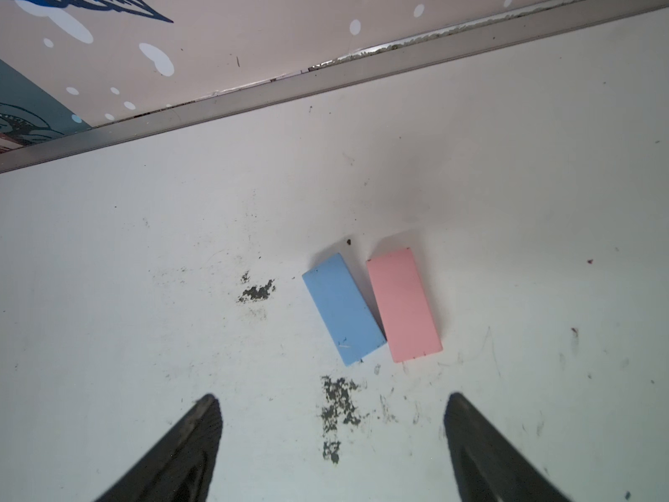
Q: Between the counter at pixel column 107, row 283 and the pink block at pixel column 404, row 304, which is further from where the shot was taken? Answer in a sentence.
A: The counter is further.
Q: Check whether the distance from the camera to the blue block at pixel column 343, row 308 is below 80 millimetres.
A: no
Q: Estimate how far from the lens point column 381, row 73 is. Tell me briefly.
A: Somewhere near 225 millimetres.
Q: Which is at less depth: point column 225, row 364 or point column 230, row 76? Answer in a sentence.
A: Pretty sure it's point column 225, row 364.
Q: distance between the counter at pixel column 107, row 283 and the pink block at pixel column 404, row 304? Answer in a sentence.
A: My estimate is 233 millimetres.
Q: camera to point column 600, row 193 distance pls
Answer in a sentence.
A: I'd estimate 176 millimetres.
